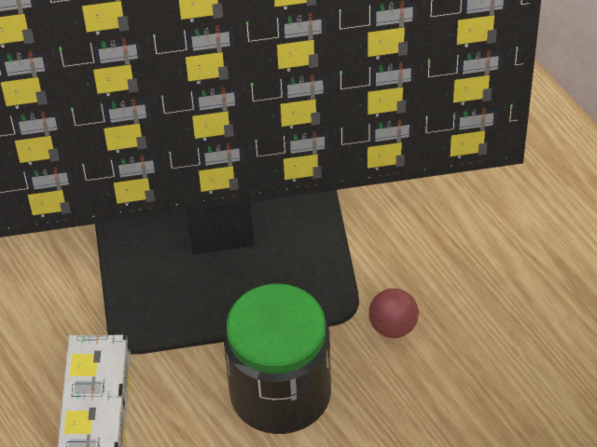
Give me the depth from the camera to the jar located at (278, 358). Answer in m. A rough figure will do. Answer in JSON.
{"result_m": 1.5}
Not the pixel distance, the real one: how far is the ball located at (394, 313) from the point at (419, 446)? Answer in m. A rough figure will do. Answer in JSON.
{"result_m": 0.1}
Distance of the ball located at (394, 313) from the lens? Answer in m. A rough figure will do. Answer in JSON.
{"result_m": 1.6}
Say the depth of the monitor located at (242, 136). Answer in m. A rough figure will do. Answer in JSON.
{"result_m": 1.5}
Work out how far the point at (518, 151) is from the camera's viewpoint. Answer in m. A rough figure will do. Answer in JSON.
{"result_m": 1.6}
